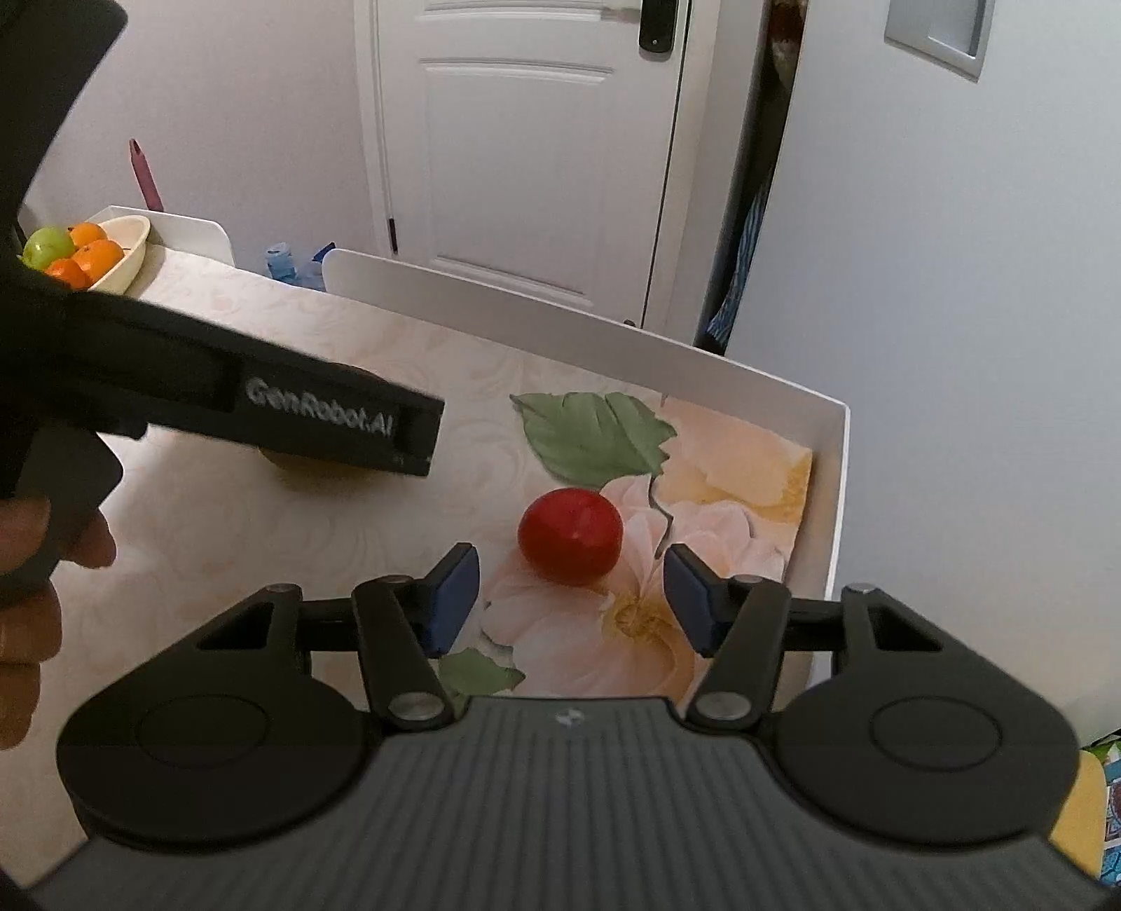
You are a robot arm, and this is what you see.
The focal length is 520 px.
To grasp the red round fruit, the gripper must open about 0.034 m.
